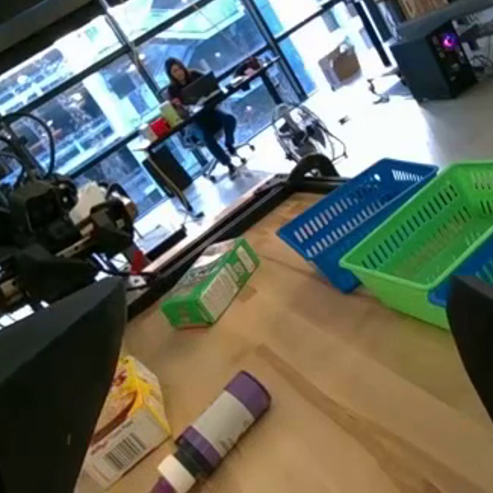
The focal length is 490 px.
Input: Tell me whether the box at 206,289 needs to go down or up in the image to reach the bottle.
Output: Down.
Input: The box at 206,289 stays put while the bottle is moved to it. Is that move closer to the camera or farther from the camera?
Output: Farther.
